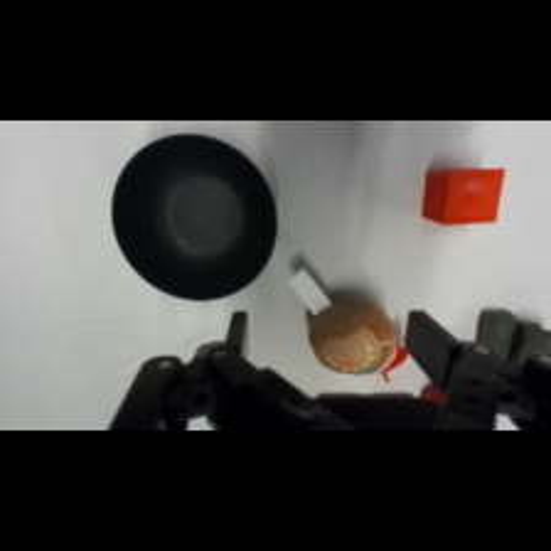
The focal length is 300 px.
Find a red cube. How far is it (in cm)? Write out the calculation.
Position in the image: (451, 198)
Endpoints: (463, 170), (463, 222)
Size in the image = 222 - 170 = 52 px
True size: about 5.3 cm
Distance from the camera = focal length * true size / size in the image = 300 * 5.3 / 52 = 30.6 cm
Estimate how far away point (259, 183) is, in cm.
31.5
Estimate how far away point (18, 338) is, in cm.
43.3
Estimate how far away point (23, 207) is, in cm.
37.4
